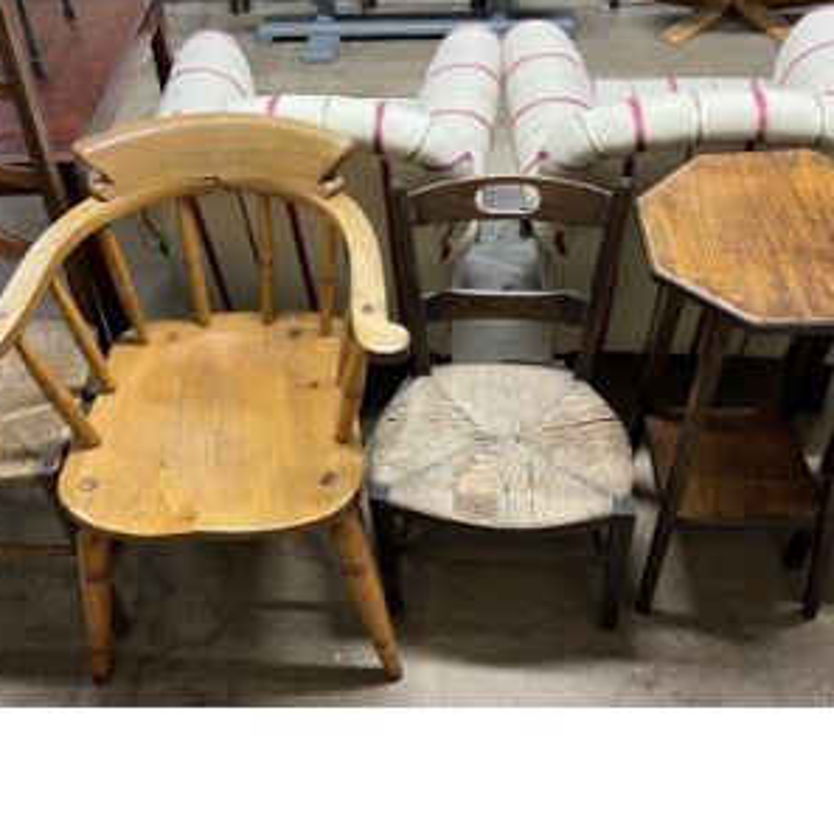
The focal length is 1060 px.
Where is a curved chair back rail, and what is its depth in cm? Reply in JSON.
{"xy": [178, 183], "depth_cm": 151.4}
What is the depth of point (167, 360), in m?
1.617
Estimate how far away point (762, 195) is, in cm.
138.7
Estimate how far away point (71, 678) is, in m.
1.657
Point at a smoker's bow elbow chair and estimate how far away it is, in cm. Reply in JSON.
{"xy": [212, 369], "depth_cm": 159.4}
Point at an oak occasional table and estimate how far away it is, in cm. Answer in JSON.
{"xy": [773, 287], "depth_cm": 125.6}
